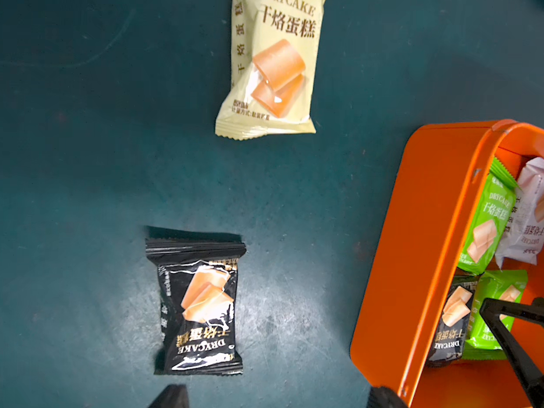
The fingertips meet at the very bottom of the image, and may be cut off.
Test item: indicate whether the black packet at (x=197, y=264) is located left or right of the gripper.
left
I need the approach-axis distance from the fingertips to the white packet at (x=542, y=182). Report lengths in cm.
about 16.0 centimeters
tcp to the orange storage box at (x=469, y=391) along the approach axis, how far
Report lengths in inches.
about 3.8 inches
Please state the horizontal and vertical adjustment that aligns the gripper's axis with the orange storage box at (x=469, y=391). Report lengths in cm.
15.3 centimeters to the right; 12.2 centimeters down
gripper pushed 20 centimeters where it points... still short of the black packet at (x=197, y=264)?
no
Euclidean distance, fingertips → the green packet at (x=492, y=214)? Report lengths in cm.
about 21.4 centimeters
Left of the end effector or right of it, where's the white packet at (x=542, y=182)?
right
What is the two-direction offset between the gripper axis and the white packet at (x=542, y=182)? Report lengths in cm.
20.4 centimeters to the right; 2.1 centimeters up
